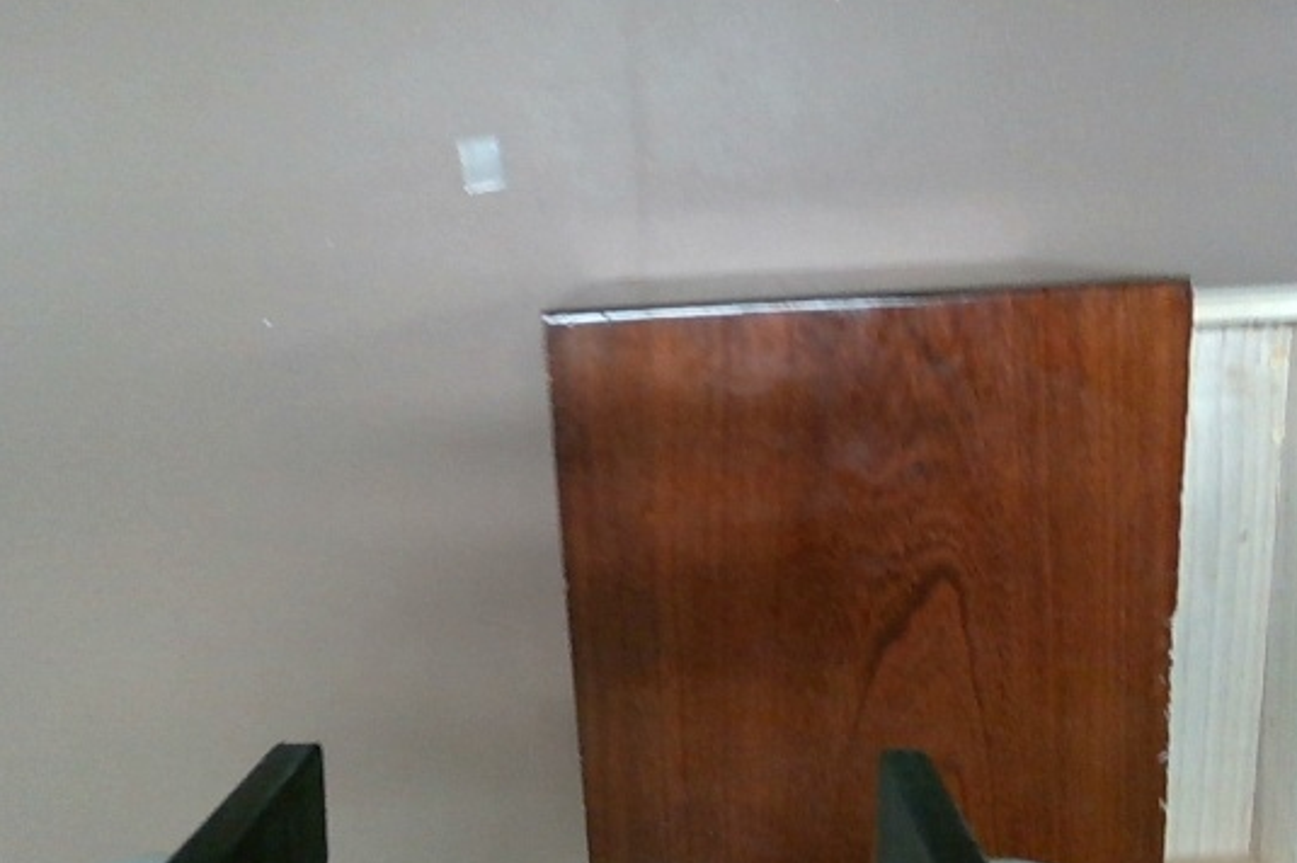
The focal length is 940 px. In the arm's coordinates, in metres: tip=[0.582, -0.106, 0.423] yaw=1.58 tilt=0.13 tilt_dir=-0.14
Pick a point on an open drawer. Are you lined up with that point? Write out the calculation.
Open drawer: at (1283, 578)
Going straight down, the gripper lands at: (647, 451)
Gap right in the image ≈ 0.318 m
Gap up in the image ≈ -0.093 m
Image right, in the arm's axes = (cos(yaw), sin(yaw)) = (cos(1.58), sin(1.58)) = (-0.009, 1.000)
Image up, in the arm's axes = (-sin(yaw), cos(yaw)) = (-1.000, -0.009)
Move = gap right × image right + gap up × image up = 0.318 × (-0.009, 1.000) + (-0.093) × (-1.000, -0.009) = (0.090, 0.319) m
Target = tip + move = (0.582, -0.106) + (0.090, 0.319) = (0.672, 0.213) m
Length of the move = √(0.090² + 0.319²) = 0.331 m
Lined up (within 0.02 m)? 0.331 ≥ 0.02, so no
